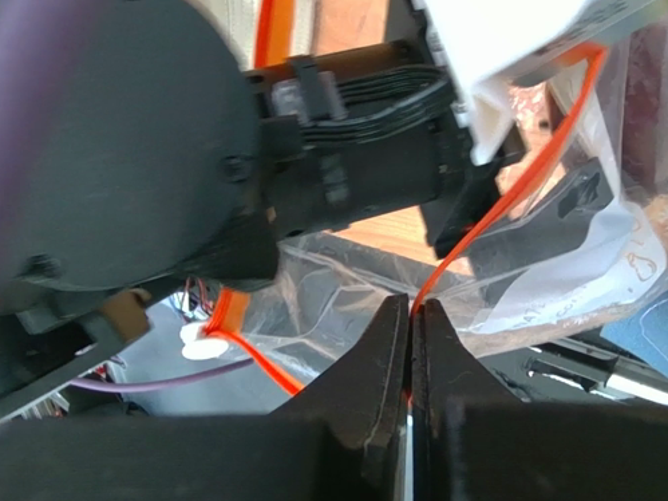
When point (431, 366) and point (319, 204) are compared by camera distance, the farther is point (319, 204).
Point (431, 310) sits 13 cm from the camera.
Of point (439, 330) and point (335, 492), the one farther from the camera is point (439, 330).
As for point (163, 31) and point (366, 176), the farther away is point (366, 176).
